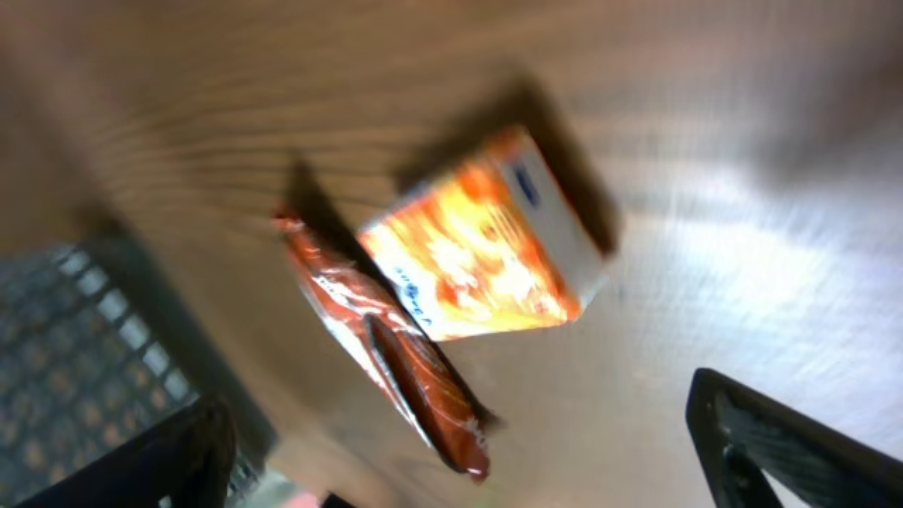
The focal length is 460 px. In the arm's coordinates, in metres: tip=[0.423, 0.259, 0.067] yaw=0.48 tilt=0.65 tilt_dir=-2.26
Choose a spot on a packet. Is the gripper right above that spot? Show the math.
Packet: pixel (484, 253)
Where the gripper would land: (544, 295)
Error right in the picture: about -0.018 m
Error up in the picture: about 0.007 m
Picture right, in the arm's axes = (cos(yaw), sin(yaw)) = (cos(0.48), sin(0.48)) = (0.887, 0.462)
Picture up, in the arm's axes = (-sin(yaw), cos(yaw)) = (-0.462, 0.887)
Move = error right * picture right + error up * picture up = -0.018 * (0.887, 0.462) + 0.007 * (-0.462, 0.887) = (-0.019, -0.002) m
New position = tip + move = (0.423, 0.259) + (-0.019, -0.002) = (0.404, 0.257) m
Distance to move = sqrt((-0.019)^2 + (-0.002)^2) = 0.019 m
Lined up (within 0.02 m)? 0.019 < 0.02, so yes
